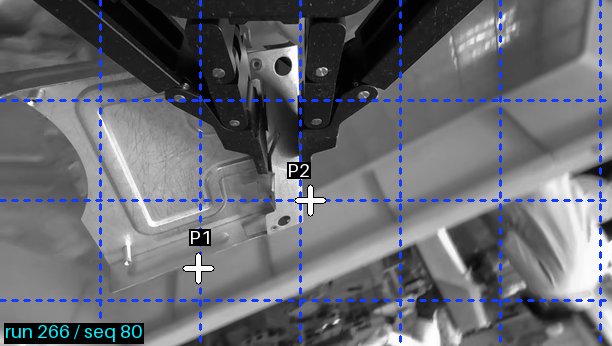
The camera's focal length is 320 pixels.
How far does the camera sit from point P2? around 36.1 cm
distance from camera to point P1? around 35.7 cm
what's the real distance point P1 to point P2 around 14.9 cm
